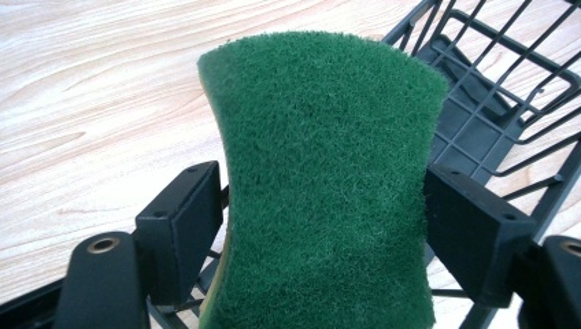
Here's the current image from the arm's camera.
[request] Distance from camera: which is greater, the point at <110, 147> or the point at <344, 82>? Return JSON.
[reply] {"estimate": "point at <110, 147>"}
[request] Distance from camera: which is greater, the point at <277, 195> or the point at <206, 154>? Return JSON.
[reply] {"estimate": "point at <206, 154>"}
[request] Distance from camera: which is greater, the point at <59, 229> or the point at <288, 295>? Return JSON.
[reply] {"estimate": "point at <59, 229>"}
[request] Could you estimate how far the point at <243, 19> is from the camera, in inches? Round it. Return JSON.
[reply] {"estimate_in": 11}
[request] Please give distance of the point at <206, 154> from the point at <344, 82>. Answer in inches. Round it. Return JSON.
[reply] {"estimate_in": 7}
